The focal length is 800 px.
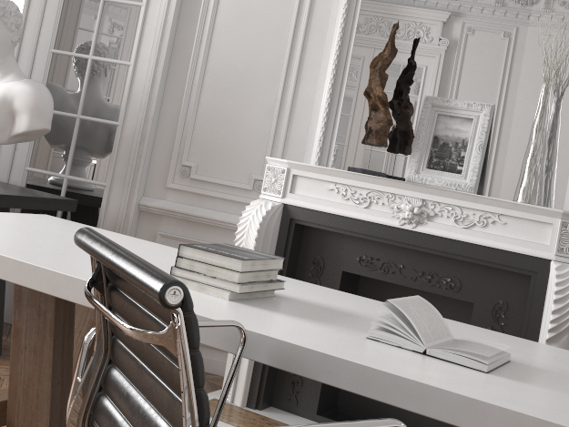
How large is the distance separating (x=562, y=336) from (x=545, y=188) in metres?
0.76

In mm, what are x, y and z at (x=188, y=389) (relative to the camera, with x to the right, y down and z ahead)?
(-127, 231, 1103)

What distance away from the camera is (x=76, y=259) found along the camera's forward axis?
7.24ft

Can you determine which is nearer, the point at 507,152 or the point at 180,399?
the point at 180,399

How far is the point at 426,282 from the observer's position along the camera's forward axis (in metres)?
3.58

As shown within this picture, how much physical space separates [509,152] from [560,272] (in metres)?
0.74

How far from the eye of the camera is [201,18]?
168 inches

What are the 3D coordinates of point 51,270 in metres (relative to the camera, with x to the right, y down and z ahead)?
(-0.57, 0.14, 1.97)

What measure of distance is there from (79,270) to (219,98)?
2359mm

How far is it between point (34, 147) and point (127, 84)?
0.64 metres

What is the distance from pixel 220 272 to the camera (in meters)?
2.05

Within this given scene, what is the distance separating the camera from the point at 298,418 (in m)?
3.79

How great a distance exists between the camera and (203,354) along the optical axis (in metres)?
4.27

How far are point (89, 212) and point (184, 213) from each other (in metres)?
0.53

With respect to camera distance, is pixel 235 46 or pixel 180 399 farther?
pixel 235 46

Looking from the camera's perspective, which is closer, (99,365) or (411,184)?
(99,365)

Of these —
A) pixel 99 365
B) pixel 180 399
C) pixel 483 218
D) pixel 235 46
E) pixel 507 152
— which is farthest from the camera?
pixel 235 46

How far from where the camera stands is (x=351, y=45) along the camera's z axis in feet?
13.3

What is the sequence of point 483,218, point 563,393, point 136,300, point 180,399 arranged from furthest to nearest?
point 483,218 → point 563,393 → point 136,300 → point 180,399

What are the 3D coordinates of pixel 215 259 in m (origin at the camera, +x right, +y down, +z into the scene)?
(-0.17, 0.11, 2.06)

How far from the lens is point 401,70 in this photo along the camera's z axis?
3923mm

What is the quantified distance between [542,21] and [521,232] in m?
1.04

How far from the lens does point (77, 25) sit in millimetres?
4347
